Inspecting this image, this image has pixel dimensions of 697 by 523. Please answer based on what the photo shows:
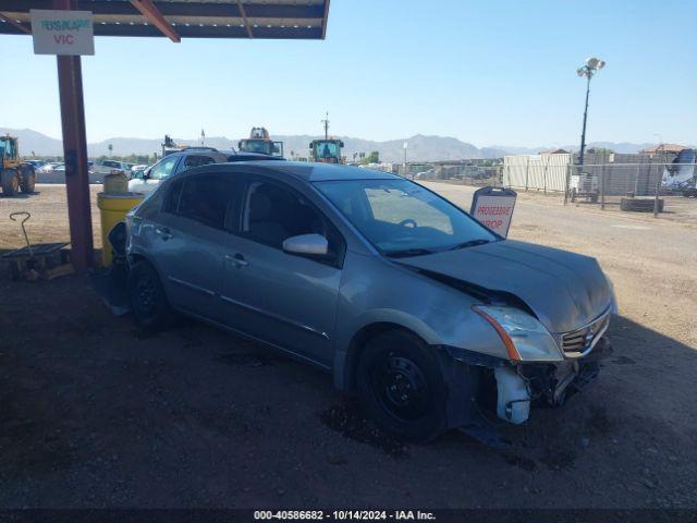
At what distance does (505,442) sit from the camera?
3041 mm

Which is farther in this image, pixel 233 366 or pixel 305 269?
pixel 233 366

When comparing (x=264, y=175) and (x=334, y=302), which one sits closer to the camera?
(x=334, y=302)

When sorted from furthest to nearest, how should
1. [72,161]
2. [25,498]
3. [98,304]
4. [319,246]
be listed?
[72,161] > [98,304] > [319,246] > [25,498]

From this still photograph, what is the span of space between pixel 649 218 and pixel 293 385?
17.9m

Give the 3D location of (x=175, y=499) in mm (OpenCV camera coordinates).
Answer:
(-929, 1281, 2830)

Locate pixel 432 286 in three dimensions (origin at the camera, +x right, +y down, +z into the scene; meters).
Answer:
(0.52, 0.15, 3.23)

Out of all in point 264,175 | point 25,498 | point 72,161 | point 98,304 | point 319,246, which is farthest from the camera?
point 72,161

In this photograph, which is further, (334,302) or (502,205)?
(502,205)

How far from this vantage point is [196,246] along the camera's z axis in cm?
468

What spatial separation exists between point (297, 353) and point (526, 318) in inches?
67.0

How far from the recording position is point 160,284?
5.15m

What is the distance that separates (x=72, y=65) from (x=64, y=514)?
6642 millimetres

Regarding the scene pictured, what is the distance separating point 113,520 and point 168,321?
2.76 meters

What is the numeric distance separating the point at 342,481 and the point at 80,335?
353 cm

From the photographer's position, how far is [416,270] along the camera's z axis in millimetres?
3354

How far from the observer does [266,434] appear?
3506 mm

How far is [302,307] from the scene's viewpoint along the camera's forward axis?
3.81 metres

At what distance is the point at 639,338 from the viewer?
18.4ft

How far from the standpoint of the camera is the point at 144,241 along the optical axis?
5301 millimetres

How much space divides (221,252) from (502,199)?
3.61 meters

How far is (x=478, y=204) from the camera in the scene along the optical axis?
6316 mm

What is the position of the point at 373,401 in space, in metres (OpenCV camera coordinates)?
(0.16, 0.93, 3.51)
